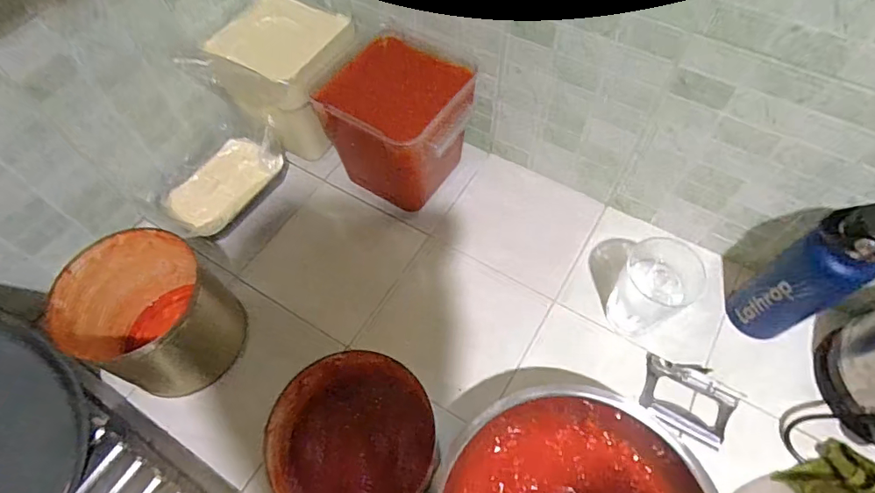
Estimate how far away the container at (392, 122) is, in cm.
70.0
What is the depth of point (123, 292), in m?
0.52
